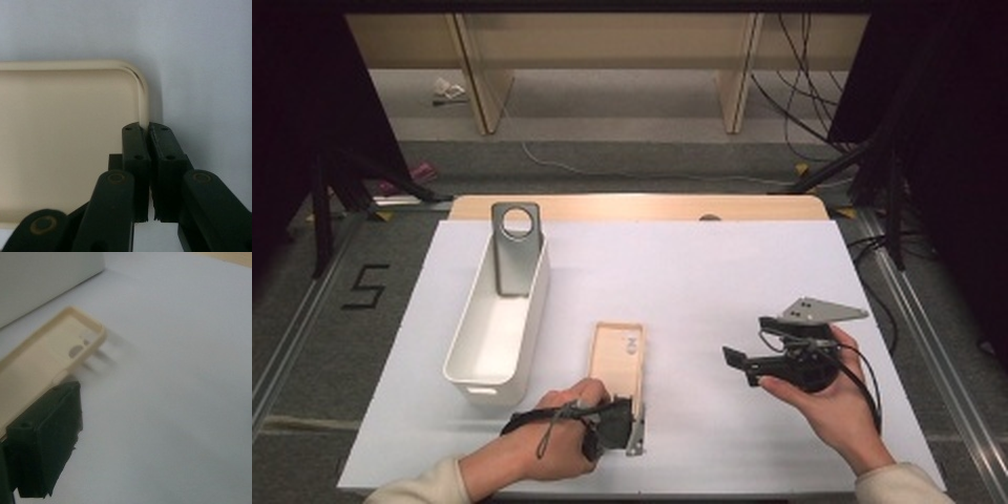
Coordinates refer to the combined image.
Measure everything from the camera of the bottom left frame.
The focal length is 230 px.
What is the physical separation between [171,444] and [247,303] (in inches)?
8.73

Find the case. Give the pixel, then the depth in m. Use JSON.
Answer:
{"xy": [38, 366], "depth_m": 0.280}

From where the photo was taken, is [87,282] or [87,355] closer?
[87,355]

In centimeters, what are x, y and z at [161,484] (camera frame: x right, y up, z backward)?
(2.8, -8.4, -17.7)

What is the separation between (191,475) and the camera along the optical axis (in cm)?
17.7

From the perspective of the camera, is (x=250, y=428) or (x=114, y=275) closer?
(x=250, y=428)

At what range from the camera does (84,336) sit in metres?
0.293

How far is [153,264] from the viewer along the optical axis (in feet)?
1.301

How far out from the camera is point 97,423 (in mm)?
221

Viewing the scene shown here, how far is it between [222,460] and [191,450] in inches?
0.99

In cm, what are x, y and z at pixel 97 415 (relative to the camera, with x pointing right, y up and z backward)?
(-2.8, -3.6, -22.6)

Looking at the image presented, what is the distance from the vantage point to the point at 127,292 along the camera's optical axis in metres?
0.353

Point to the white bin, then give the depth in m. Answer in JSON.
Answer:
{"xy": [8, 289], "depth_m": 0.319}

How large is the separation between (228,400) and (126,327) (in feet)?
0.524

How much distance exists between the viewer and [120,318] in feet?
1.034

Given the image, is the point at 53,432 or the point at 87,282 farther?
the point at 87,282

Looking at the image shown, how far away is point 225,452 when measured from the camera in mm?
182

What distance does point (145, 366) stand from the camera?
0.254 metres

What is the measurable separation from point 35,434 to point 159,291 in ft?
1.053
